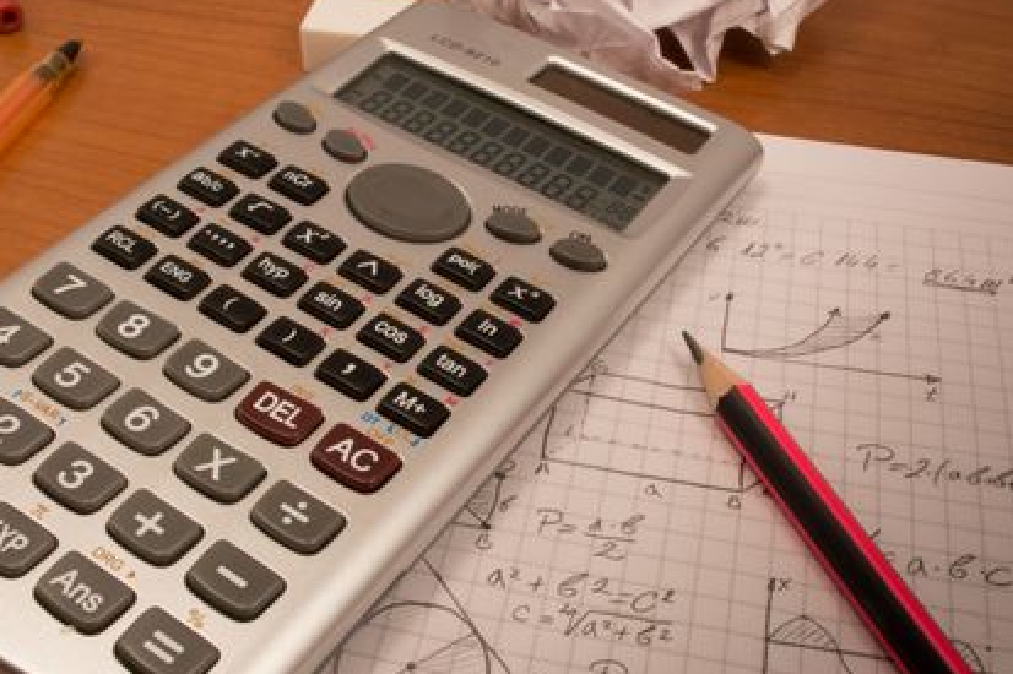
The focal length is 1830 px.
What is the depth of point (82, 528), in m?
0.273
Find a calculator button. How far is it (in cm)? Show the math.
Position in the image: (408, 202)
Edges: (347, 189), (469, 216)
Apparent span = √((469 - 347)² + (216 - 189)²) = 125 px
True span ≈ 2.3 cm
Depth = focal length · true span / apparent span = 1830 · 2.3 / 125 = 33.7 cm
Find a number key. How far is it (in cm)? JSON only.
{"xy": [6, 432], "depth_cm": 28.3}
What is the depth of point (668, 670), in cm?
28.2
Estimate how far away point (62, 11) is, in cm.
41.4
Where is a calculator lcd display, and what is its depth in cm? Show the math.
Position in the image: (504, 140)
Edges: (356, 77), (646, 202)
Apparent span = √((646 - 356)² + (202 - 77)²) = 316 px
True span ≈ 6.1 cm
Depth = focal length · true span / apparent span = 1830 · 6.1 / 316 = 35.3 cm
